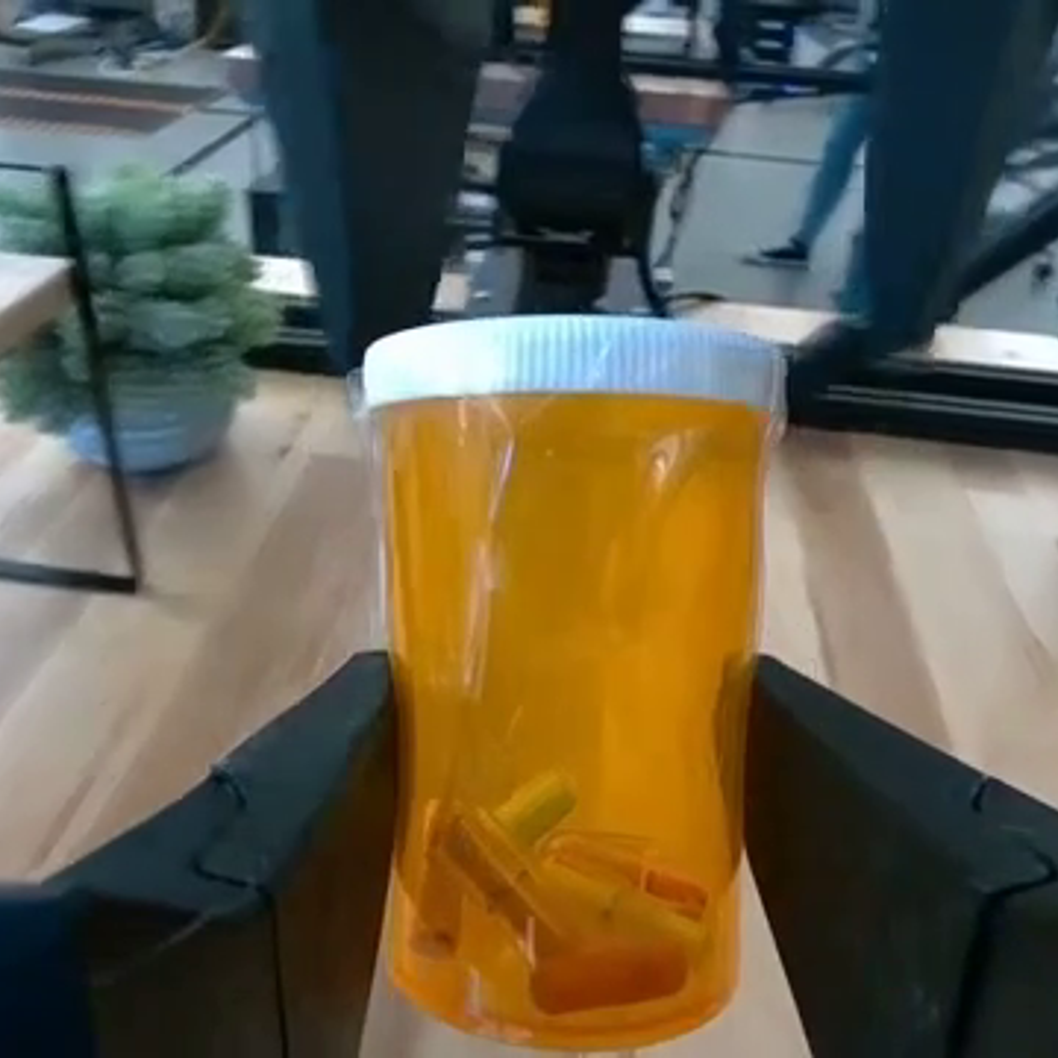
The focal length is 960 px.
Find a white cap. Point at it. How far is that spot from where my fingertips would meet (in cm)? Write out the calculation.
Where the fingertips would meet: pixel (582, 704), depth ≈ 11.0 cm
White cap: pixel (498, 354), depth ≈ 8.8 cm
Ahead = object depth - fingertip depth = 8.8 - 11.0 = -2.2 cm
Right of the fingertips ≈ -1.0 cm
Down from the fingertips ≈ -3.6 cm
Total distance = √(ahead² + right² + down²) = √((-2.2)² + (-1.0)² + (-3.6)²) = 4.3 cm
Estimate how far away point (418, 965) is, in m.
0.095
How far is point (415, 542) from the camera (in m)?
0.095
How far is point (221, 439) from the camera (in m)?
0.522
